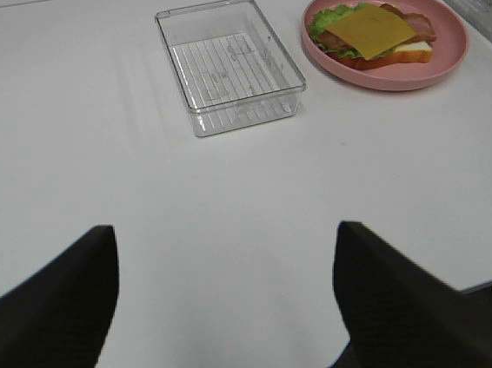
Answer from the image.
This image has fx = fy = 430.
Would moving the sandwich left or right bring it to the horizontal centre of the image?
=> left
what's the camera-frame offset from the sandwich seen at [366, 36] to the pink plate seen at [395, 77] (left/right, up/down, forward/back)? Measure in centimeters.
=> right: 3.3, down: 5.4, back: 0.9
